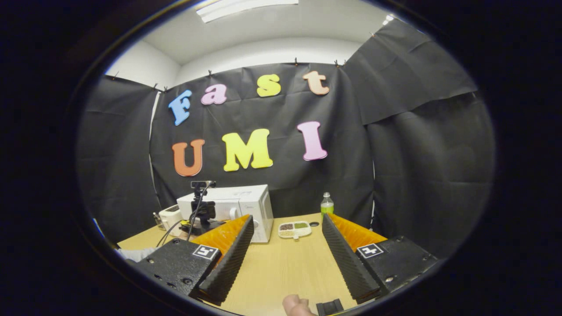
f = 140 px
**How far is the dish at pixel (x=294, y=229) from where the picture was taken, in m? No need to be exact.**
Depth: 0.61 m.

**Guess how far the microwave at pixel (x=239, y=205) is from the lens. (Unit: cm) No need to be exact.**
It's about 50 cm away.

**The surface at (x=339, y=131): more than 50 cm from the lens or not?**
yes

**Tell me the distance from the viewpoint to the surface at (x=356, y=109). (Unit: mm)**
It's about 945 mm away.

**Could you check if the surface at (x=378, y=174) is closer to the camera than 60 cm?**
no

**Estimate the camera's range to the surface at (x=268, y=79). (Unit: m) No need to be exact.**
0.97 m from the camera.

